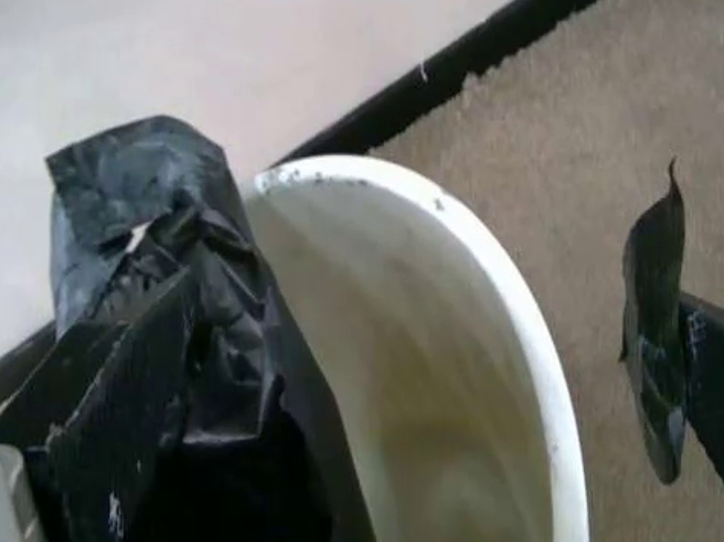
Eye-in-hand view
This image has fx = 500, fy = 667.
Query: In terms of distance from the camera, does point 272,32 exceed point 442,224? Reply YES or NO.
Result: YES
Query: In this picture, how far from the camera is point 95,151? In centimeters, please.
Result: 25.9
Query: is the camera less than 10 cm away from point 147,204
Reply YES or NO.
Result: NO
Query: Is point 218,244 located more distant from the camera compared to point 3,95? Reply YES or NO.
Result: NO
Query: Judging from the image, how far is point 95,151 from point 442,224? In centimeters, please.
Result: 18.5
